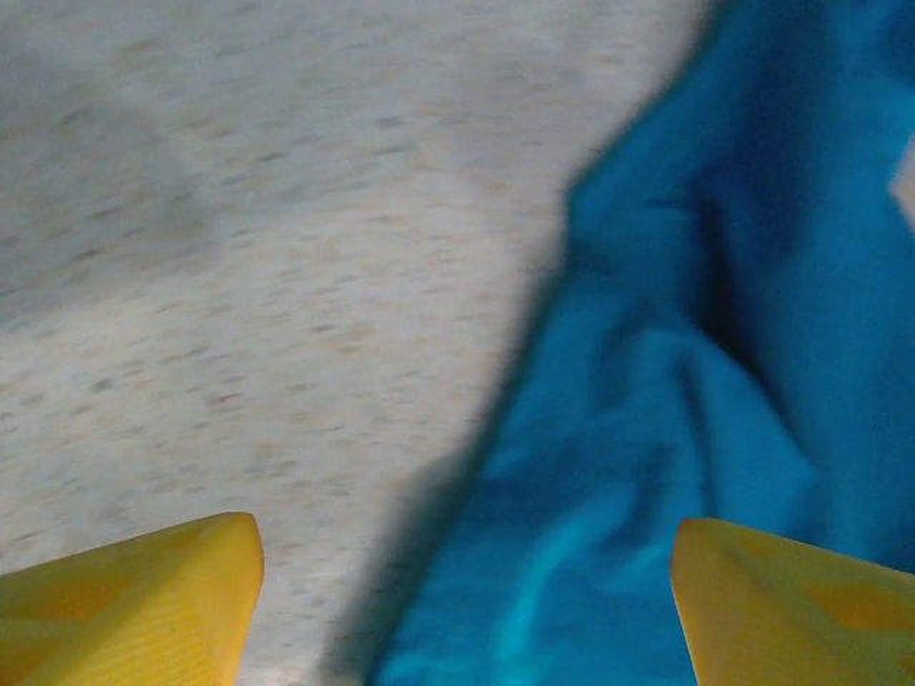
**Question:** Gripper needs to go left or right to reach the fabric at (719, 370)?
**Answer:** right

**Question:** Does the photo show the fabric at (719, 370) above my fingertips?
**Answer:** yes

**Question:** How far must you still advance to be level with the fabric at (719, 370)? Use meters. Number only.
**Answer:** 0.078

